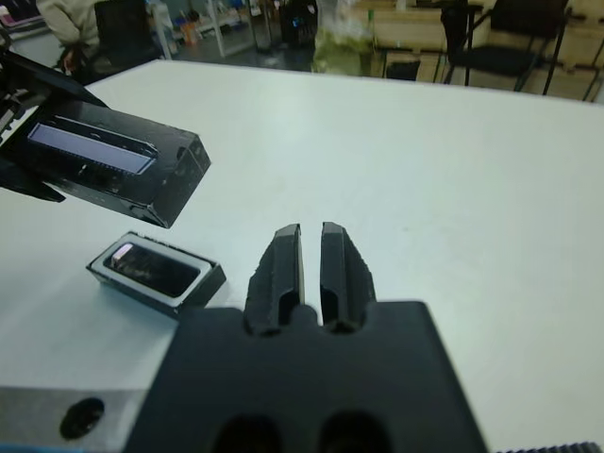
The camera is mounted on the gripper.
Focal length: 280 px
The true width of the box at <209, 282> is 5 centimetres.
As far as I can tell, the box at <209, 282> is 22 centimetres from the camera.
